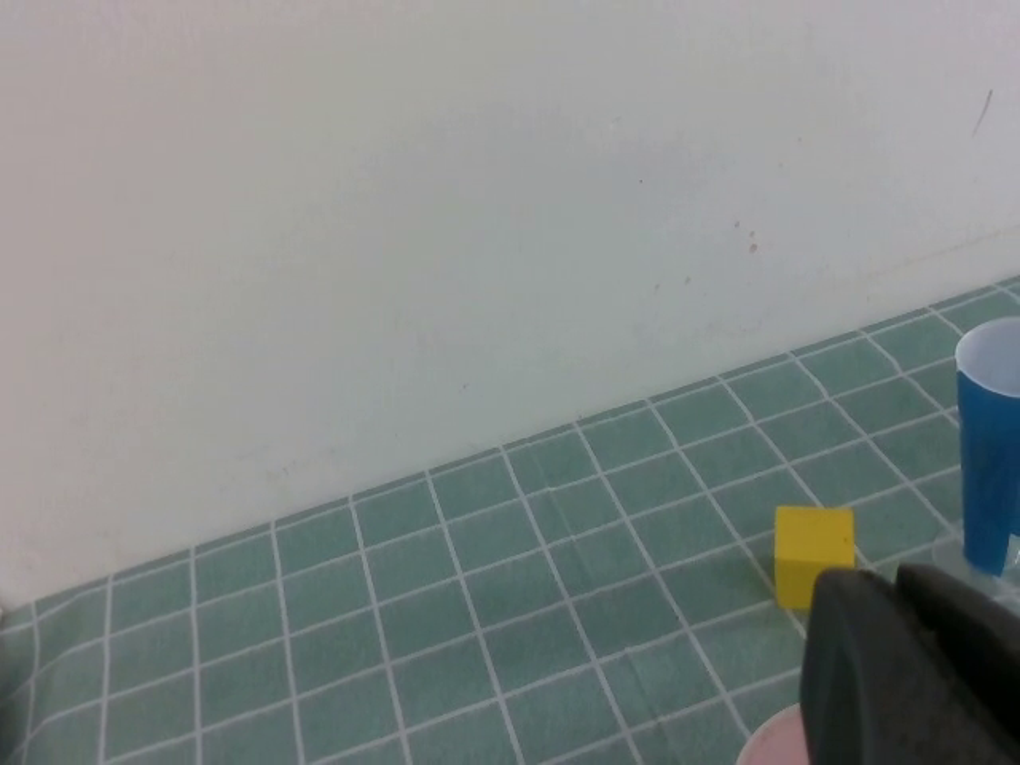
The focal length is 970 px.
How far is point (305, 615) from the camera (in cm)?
55.0
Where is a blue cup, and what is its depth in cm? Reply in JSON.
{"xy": [990, 349], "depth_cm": 42.2}
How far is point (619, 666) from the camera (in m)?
0.483
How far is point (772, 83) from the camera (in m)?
0.546
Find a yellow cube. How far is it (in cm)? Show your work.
Pixel: (813, 534)
Edge pixels: (775, 557), (853, 557)
Size in pixels = 853 - 775 = 78 px
Actual size: about 3.6 cm
Distance from the camera = focal length * actual size / size in pixels = 970 * 3.6 / 78 = 44.8 cm
